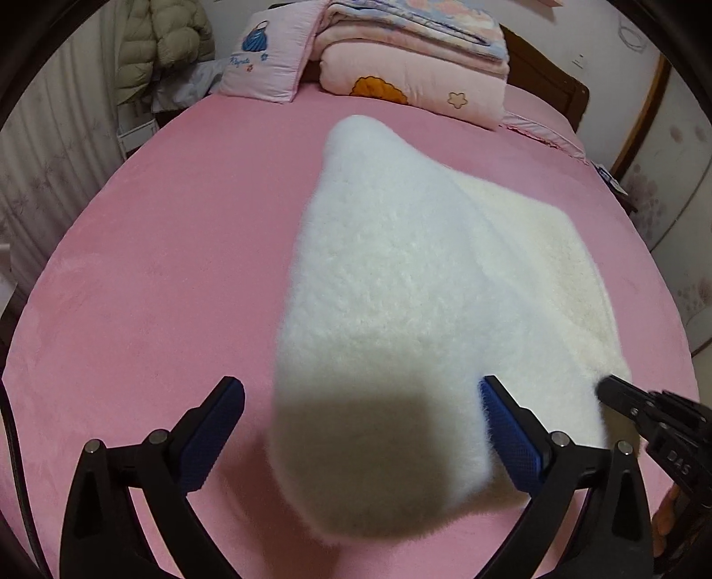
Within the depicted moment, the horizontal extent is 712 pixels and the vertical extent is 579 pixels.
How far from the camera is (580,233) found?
0.469m

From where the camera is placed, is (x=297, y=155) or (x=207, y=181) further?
(x=297, y=155)

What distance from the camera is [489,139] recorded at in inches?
26.30

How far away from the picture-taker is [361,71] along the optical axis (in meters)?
0.607

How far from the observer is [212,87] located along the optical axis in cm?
80.9

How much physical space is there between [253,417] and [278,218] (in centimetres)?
25.2

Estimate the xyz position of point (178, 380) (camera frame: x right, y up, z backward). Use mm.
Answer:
(-169, -77, -217)

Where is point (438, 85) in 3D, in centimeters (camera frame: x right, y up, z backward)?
(25.6, 65.3, -61.0)

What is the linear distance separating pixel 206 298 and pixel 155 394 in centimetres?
11.9

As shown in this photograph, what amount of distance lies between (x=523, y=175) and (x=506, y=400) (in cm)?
72.5

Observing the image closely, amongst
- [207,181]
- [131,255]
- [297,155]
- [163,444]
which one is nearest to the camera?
[163,444]

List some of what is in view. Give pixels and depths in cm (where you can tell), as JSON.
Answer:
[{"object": "pink bed", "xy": [155, 267], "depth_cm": 28.2}, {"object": "white fleece garment", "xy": [392, 311]}]

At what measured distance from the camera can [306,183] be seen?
39.8 centimetres

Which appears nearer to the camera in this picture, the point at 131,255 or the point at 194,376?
the point at 194,376

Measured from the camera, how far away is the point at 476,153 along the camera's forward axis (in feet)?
1.868

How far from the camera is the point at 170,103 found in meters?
0.829

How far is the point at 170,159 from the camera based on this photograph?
423 millimetres

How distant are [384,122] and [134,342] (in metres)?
0.691
